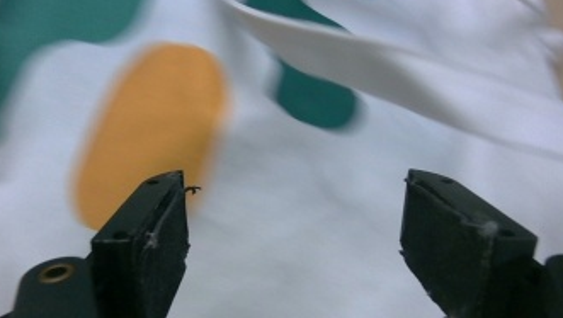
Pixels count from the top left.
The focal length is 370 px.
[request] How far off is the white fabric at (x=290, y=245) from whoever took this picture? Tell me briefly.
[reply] Looks like 7.7 inches.
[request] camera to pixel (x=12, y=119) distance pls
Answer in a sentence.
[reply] The camera is 8.6 inches from pixel (x=12, y=119).
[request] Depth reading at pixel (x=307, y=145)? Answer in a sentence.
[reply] I'd say 9.3 inches.
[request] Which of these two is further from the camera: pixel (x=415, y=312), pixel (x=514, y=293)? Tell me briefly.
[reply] pixel (x=415, y=312)
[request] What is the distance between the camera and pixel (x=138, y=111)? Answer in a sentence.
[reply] It's 9.2 inches away.
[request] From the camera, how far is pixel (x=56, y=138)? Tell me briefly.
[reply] Approximately 8.4 inches.
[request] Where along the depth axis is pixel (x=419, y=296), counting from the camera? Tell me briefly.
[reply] Close to 7.4 inches.
